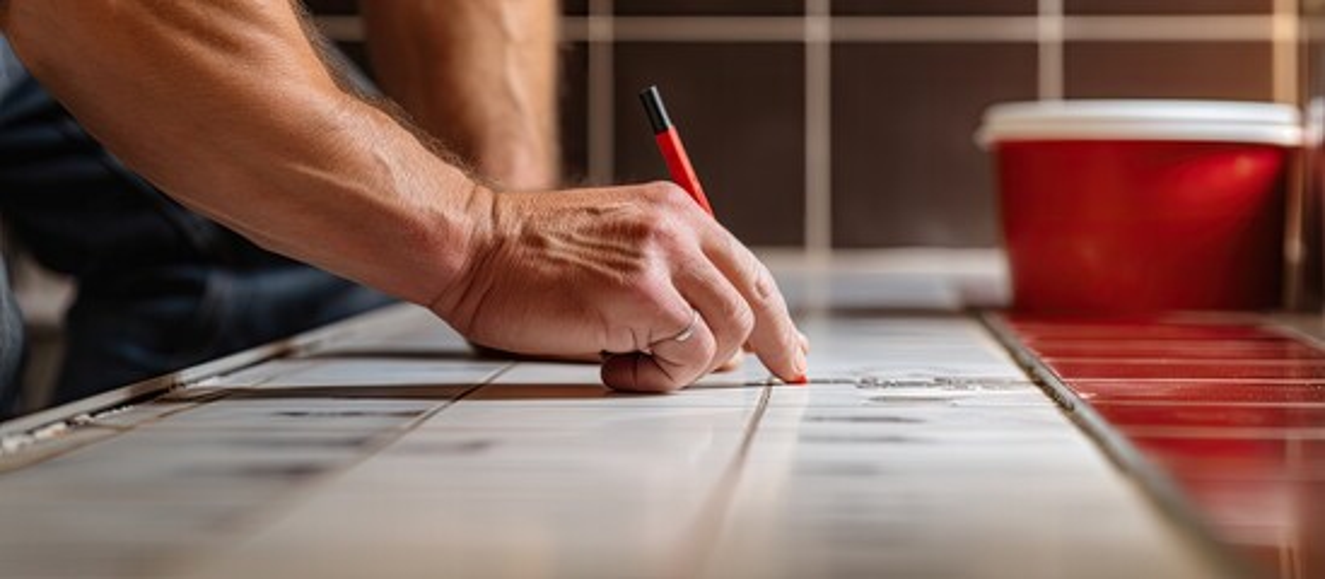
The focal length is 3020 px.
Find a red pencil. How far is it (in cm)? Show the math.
Position in the image: (672, 148)
Endpoints: (645, 90), (710, 213)
Span in the image = √((710 - 645)² + (213 - 90)²) = 139 px
Actual span ≈ 6.7 cm
Distance = focal length × actual span / span in the image = 3020 × 6.7 / 139 = 145.6 cm
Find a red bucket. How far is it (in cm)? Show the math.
Position in the image: (1142, 203)
Endpoints: (1000, 199), (1285, 208)
Span in the image = √((1285 - 1000)² + (208 - 199)²) = 285 px
Actual span ≈ 17.1 cm
Distance = focal length × actual span / span in the image = 3020 × 17.1 / 285 = 181.2 cm
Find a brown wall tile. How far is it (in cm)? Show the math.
Position in the image: (1169, 71)
Endpoints: (1067, 68), (1270, 71)
Span in the image = √((1270 - 1067)² + (71 - 68)²) = 203 px
Actual span ≈ 16.7 cm
Distance = focal length × actual span / span in the image = 3020 × 16.7 / 203 = 248.4 cm
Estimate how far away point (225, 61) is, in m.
1.291
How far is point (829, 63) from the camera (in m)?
2.549
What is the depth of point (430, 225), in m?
1.339
